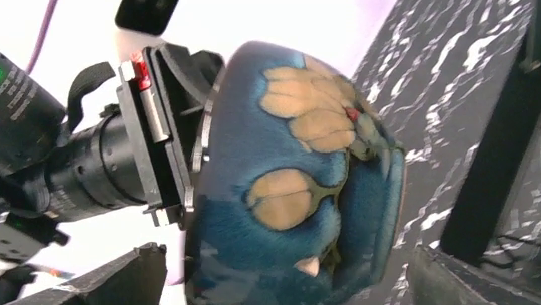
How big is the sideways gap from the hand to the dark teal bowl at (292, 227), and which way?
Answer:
0.003 meters to the right
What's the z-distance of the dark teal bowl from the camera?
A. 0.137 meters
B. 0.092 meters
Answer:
A
